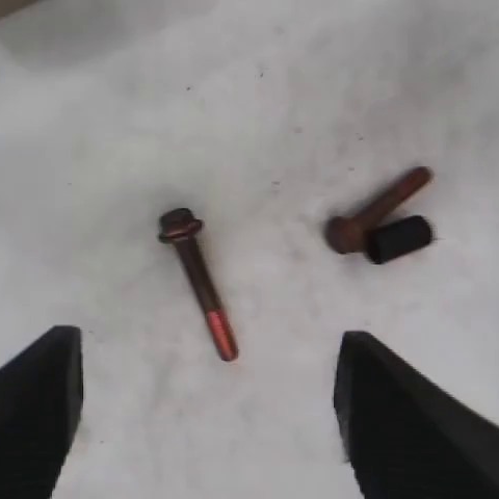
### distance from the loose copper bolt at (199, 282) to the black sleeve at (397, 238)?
The distance is about 104 millimetres.

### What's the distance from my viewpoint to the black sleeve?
Roughly 257 millimetres from the viewpoint.

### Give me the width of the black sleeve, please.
That'd be about 18 millimetres.

